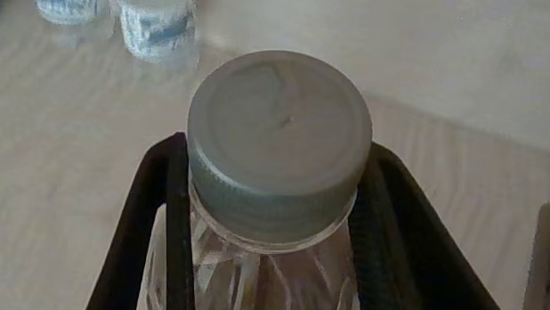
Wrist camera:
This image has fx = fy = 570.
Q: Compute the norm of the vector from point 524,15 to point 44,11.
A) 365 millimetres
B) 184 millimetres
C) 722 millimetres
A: A
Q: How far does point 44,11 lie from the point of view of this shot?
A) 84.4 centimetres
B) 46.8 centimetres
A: B
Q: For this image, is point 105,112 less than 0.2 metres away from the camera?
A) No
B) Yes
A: A
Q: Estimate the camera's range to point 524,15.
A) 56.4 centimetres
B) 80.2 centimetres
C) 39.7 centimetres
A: C
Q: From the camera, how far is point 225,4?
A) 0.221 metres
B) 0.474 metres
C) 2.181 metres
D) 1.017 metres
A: B
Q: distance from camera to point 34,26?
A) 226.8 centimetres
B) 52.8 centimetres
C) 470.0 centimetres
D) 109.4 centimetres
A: B
